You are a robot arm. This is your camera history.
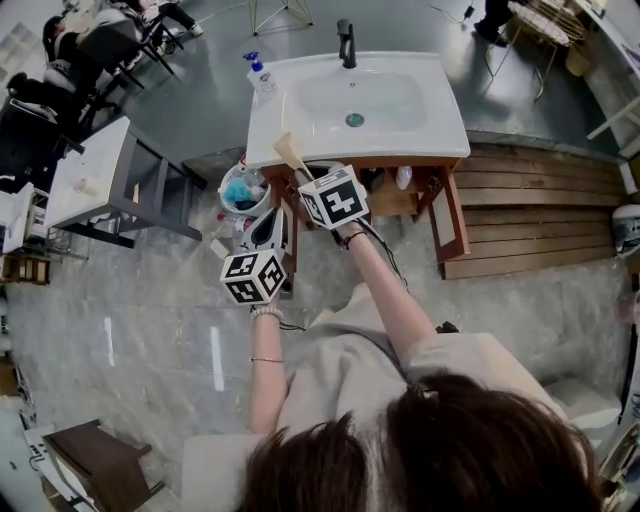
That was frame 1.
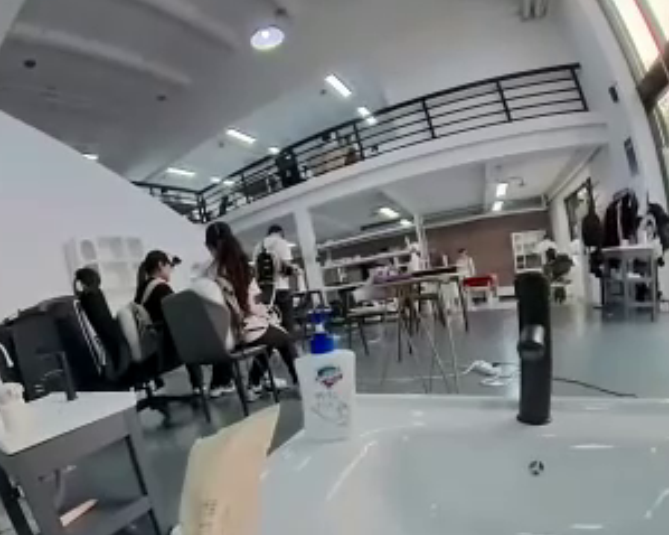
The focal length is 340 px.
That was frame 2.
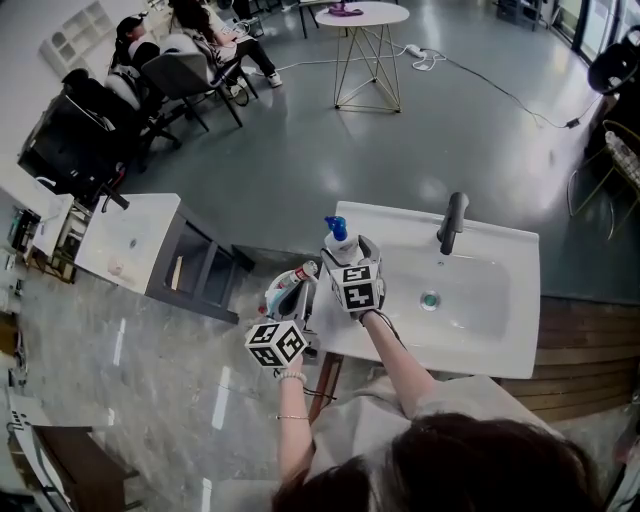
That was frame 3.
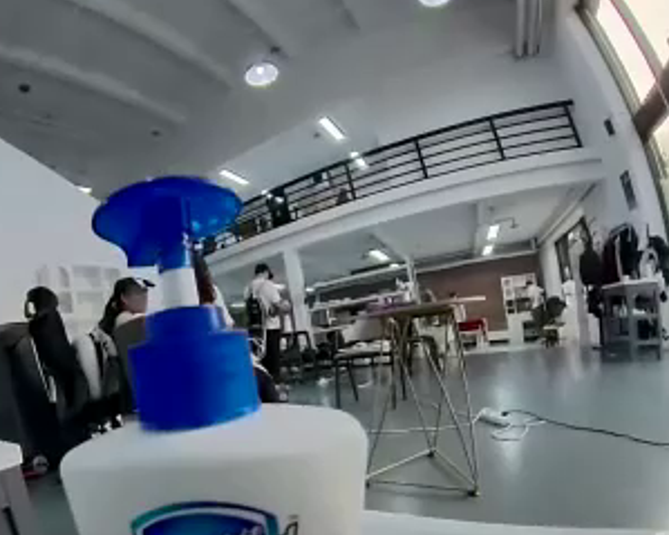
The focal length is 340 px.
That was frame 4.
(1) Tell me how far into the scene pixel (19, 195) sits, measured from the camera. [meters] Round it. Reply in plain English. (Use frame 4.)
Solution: 2.7 m.
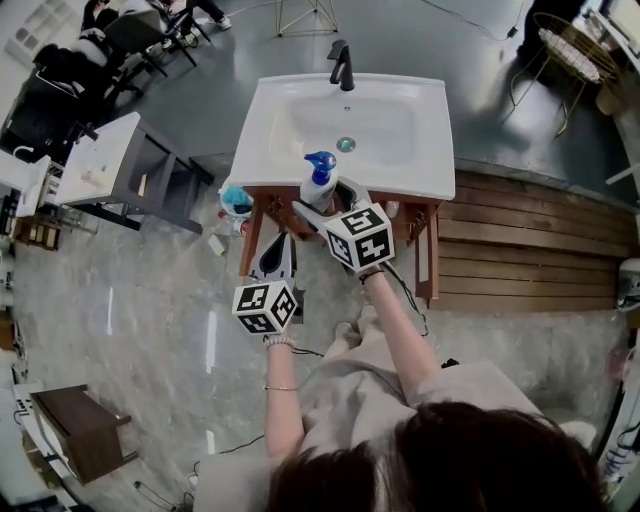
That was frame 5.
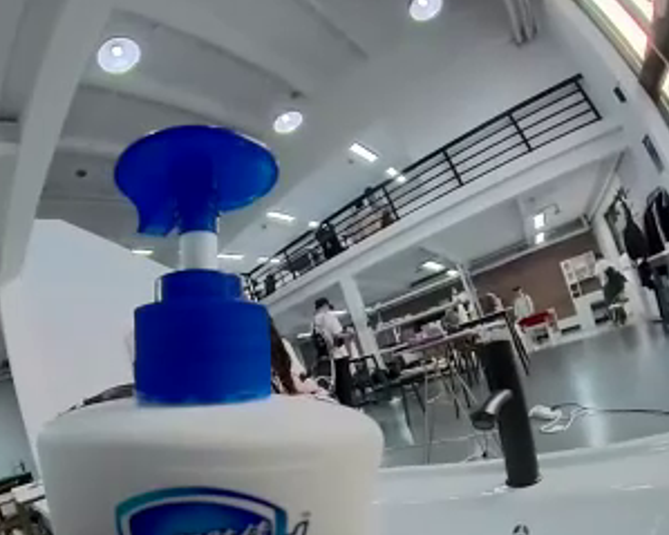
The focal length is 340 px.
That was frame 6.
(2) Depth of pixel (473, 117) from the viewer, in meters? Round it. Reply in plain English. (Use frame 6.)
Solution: Roughly 6.2 m.
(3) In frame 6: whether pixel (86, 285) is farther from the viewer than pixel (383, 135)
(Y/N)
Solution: N
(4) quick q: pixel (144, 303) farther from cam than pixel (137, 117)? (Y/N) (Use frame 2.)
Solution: N
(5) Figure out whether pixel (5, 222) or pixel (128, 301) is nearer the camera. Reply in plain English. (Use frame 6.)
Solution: It's pixel (5, 222).
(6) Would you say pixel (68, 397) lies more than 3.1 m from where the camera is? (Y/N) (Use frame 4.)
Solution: N
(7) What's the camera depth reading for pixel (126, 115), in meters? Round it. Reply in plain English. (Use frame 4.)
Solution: It's roughly 6.2 m from the lens.
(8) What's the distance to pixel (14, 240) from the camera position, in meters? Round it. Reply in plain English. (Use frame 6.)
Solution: I'd say 1.9 m.
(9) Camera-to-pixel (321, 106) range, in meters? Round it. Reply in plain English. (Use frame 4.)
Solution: It's about 6.8 m away.
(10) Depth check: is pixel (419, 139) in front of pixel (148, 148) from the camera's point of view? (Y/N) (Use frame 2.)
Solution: Y
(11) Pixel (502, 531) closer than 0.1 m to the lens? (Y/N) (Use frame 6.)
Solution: N
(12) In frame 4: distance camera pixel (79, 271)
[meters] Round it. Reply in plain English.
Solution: About 3.1 m.
